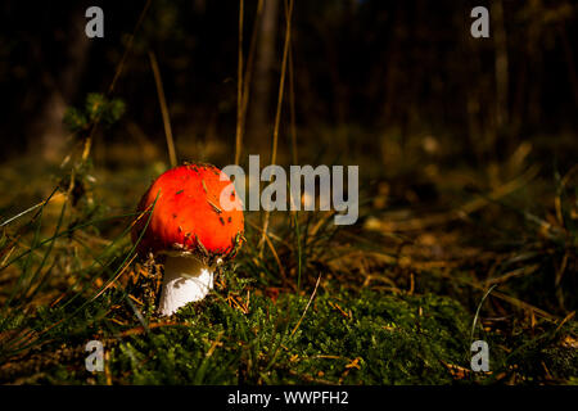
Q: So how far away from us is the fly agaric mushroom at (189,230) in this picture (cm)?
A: 25.3 cm
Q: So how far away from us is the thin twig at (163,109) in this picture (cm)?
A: 37.3 cm
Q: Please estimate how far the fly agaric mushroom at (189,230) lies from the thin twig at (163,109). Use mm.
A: 159 mm
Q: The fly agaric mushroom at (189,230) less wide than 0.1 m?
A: yep
